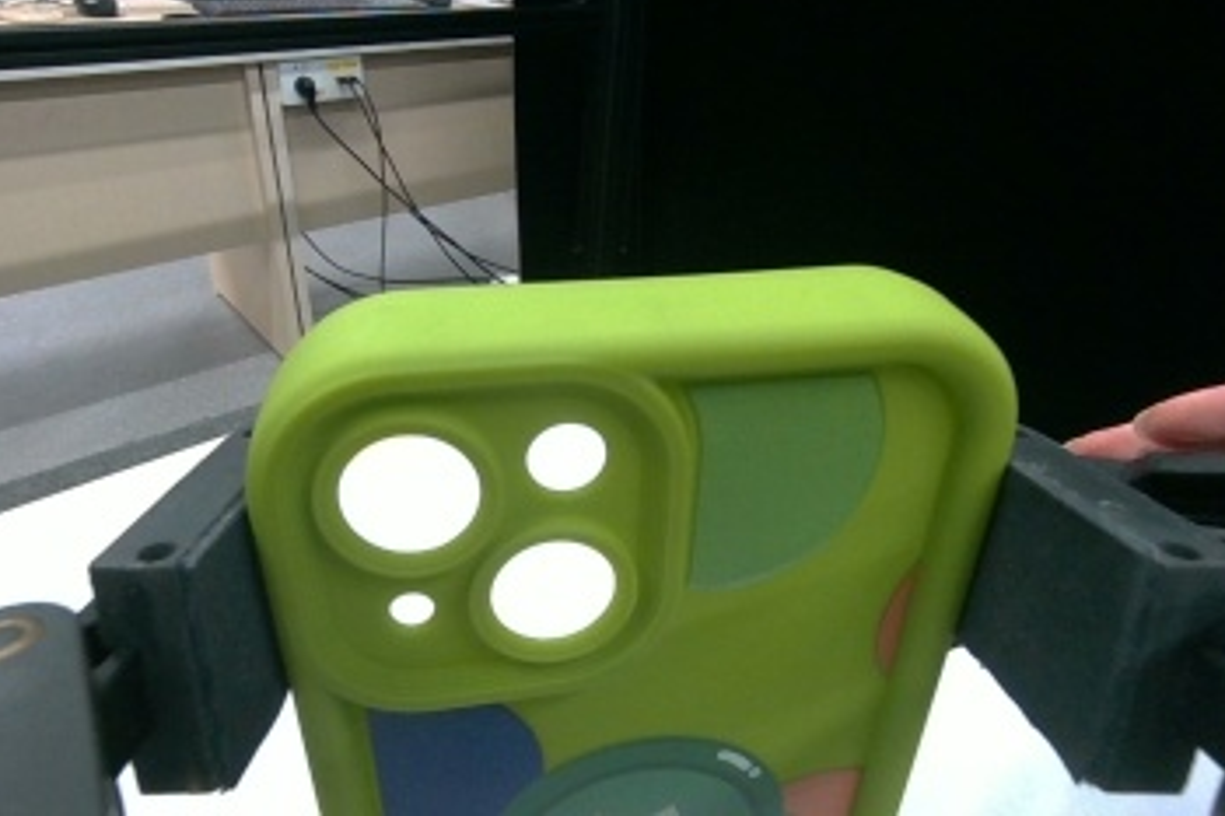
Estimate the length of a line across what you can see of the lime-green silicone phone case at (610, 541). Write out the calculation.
True size ≈ 7.7 cm
Edge pixels: (257, 541), (978, 541)
Size in the image = 978 - 257 = 721 px
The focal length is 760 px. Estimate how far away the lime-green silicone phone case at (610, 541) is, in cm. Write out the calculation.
Distance from the camera = focal length · true size / size in the image = 760 · 7.7 / 721 = 8.1 cm
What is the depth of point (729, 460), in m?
0.077
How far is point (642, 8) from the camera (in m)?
1.252
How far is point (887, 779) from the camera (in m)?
0.097
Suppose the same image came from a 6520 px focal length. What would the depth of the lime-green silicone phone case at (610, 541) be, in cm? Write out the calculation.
Distance from the camera = focal length · true size / size in the image = 6520 · 7.7 / 721 = 69.6 cm
